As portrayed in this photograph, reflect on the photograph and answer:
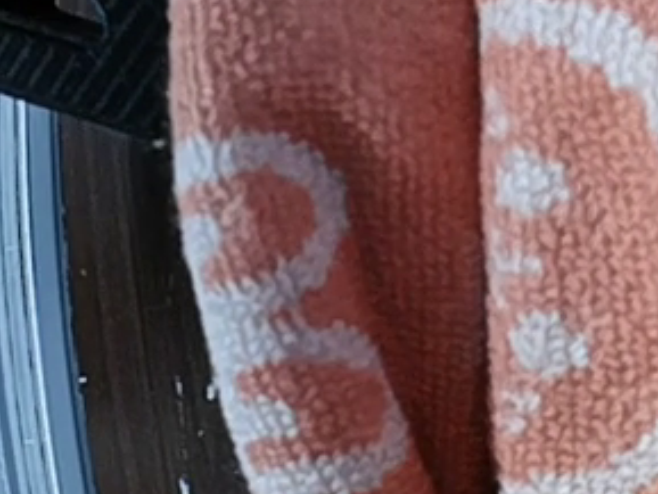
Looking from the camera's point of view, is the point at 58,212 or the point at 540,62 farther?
the point at 58,212

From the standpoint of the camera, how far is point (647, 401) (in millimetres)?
61

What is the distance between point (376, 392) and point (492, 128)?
0.088 ft

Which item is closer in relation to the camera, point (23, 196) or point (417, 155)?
point (417, 155)

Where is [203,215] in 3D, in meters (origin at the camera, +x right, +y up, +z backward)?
(-0.011, 0.003, -0.070)

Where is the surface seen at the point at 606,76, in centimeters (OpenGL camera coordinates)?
(2.3, 1.4, -6.1)

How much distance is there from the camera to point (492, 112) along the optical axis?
0.07 m

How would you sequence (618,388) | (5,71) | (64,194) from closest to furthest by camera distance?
(618,388)
(5,71)
(64,194)

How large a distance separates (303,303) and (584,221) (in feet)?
0.08

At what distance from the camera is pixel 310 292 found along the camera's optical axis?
0.07 metres

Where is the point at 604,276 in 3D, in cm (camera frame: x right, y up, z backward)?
(2.3, -0.3, -6.3)

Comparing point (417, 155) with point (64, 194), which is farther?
point (64, 194)

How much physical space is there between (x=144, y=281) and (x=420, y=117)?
0.13 meters

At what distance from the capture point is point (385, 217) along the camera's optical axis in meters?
0.07

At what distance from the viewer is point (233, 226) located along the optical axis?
6.8 centimetres

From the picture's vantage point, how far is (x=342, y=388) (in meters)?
0.07

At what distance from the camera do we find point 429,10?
0.07 metres

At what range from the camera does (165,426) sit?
0.18 meters

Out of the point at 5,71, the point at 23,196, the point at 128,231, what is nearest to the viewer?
the point at 5,71

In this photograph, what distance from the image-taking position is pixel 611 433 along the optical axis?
0.06m

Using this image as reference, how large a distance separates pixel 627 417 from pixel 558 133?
2.6 cm

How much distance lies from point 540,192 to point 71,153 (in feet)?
0.63
